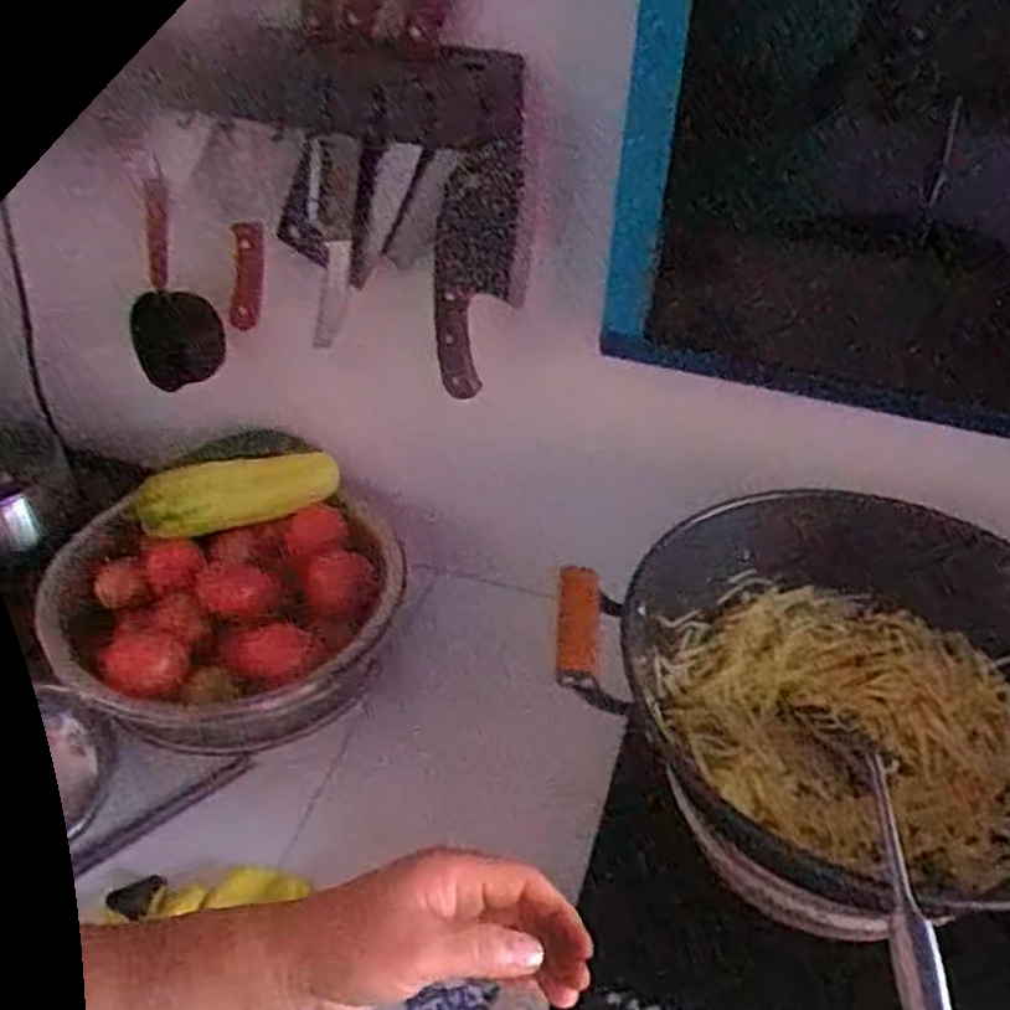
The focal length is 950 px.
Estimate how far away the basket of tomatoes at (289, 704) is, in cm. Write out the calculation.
Opposite edges: (352, 484), (114, 721)
Real span ≈ 33.7 cm
Span in pixels = √((352 − 114)² + (721 − 484)²) = 336 px
Depth = focal length × real span ÷ span in pixels = 950 × 33.7 ÷ 336 = 95.3 cm
